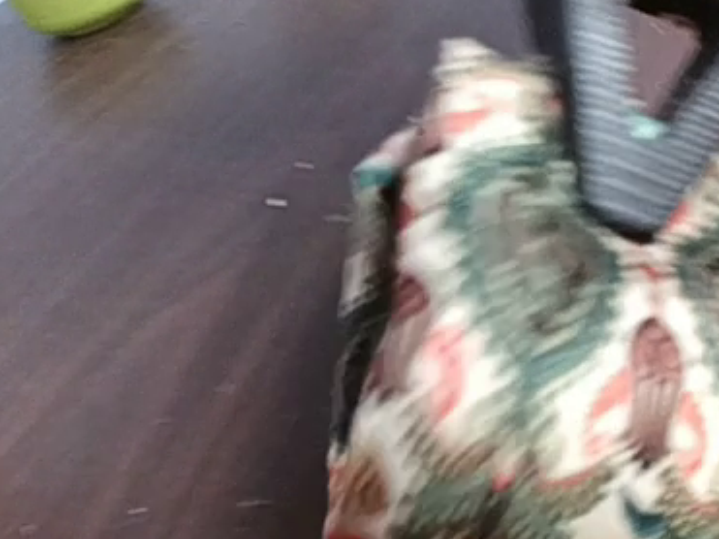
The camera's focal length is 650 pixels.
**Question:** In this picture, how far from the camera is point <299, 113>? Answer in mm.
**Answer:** 269 mm

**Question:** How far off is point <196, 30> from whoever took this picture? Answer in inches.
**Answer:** 14 in

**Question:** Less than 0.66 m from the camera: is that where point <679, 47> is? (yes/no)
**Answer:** yes

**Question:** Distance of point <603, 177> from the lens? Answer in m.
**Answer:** 0.10 m

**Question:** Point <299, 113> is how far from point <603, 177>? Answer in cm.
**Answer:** 19 cm

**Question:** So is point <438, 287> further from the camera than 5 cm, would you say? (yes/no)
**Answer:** yes

